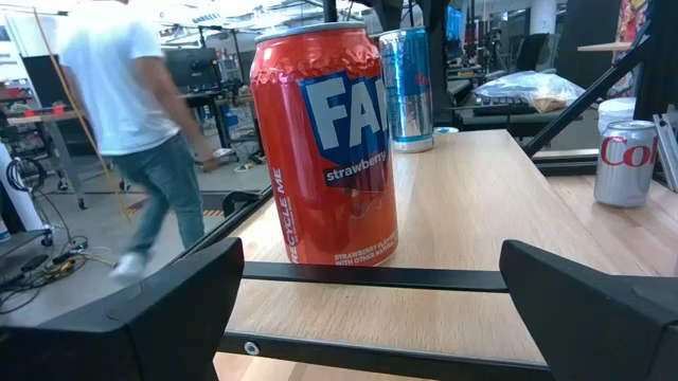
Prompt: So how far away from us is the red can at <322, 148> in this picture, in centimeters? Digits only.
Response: 15.5

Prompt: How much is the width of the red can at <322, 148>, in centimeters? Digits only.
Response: 6.0

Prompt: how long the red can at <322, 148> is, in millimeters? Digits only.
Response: 114

